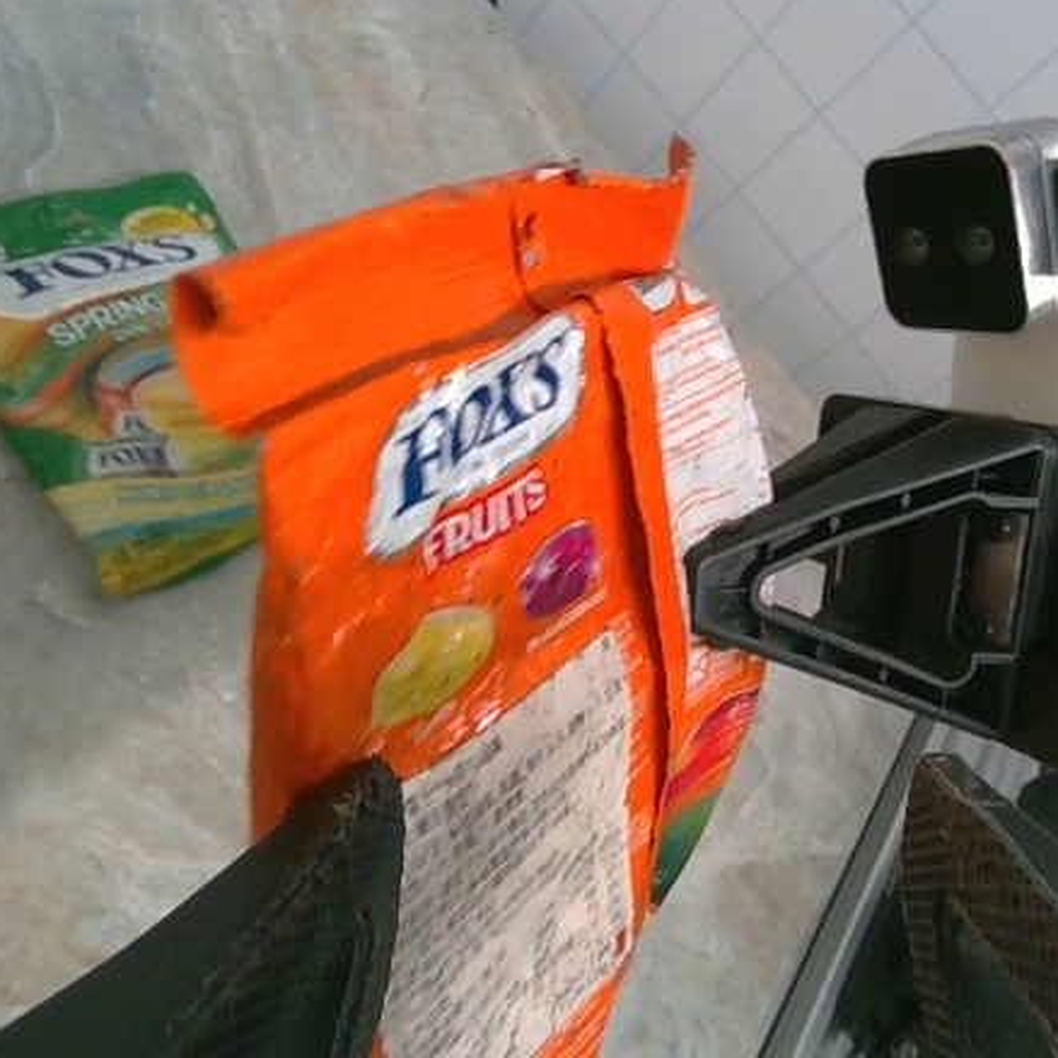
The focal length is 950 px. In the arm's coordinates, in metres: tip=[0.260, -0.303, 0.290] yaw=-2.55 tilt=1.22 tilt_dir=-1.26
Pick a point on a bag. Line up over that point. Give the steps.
Bag: pixel (39, 295)
Spot straight below the gripper: (476, 883)
Gap right in the picture ≈ -0.096 m
Gap up in the picture ≈ 0.241 m
Picture right, in the arm's axes = (cos(yaw), sin(yaw)) = (cos(-2.55), sin(-2.55)) = (-0.830, -0.558)
Picture up, in the arm's axes = (-sin(yaw), cos(yaw)) = (0.558, -0.830)
Move = gap right × picture right + gap up × picture up = -0.096 × (-0.830, -0.558) + 0.241 × (0.558, -0.830) = (0.214, -0.146) m
Target = tip + move = (0.260, -0.303) + (0.214, -0.146) = (0.474, -0.449) m
Distance to move = √(0.214² + (-0.146)²) = 0.259 m
Already lined up (within 0.02 m)? 0.259 ≥ 0.02, so no
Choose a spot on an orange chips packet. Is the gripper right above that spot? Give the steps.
Orange chips packet: pixel (489, 382)
Spot straight below the gripper: (476, 883)
Gap right in the picture ≈ -0.025 m
Gap up in the picture ≈ 0.044 m
Picture right, in the arm's axes = (cos(yaw), sin(yaw)) = (cos(-2.55), sin(-2.55)) = (-0.830, -0.558)
Picture up, in the arm's axes = (-sin(yaw), cos(yaw)) = (0.558, -0.830)
Move = gap right × picture right + gap up × picture up = -0.025 × (-0.830, -0.558) + 0.044 × (0.558, -0.830) = (0.045, -0.023) m
Target = tip + move = (0.260, -0.303) + (0.045, -0.023) = (0.305, -0.326) m
Distance to move = √(0.045² + (-0.023)²) = 0.051 m
Lined up (within 0.02 m)? 0.051 ≥ 0.02, so no
